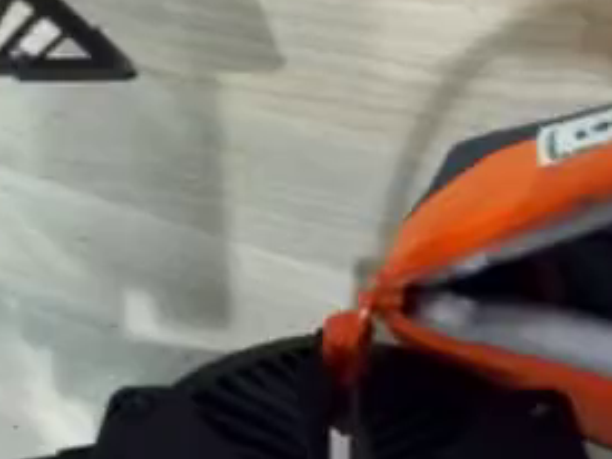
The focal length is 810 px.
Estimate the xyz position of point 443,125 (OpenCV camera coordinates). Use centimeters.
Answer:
(4.1, -3.1, 24.3)

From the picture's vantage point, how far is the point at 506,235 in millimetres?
169

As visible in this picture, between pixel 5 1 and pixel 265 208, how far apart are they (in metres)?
0.114

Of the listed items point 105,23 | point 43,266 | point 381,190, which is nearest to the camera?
point 381,190

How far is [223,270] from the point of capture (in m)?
0.280

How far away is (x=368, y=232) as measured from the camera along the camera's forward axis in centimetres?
25.7

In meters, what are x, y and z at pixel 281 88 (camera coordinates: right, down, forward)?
(-0.008, -0.044, 0.261)

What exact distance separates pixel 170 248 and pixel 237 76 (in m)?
0.064

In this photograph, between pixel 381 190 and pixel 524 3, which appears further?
pixel 381 190

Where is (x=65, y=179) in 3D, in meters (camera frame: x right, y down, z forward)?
(-0.087, -0.018, 0.300)

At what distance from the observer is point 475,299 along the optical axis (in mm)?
186

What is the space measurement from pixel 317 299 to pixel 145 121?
0.085 meters

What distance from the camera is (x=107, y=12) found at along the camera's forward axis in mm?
282

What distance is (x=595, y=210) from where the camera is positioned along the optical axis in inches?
6.43

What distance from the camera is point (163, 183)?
28.4 centimetres

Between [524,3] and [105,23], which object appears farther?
[105,23]

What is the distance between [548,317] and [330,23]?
11.8 cm

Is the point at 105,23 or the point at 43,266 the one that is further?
the point at 43,266

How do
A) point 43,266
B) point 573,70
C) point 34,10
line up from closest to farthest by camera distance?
point 34,10 < point 573,70 < point 43,266

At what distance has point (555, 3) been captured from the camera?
0.740ft

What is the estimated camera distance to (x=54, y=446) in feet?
1.061

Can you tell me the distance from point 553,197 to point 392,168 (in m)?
0.089

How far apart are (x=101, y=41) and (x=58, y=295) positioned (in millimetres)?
146
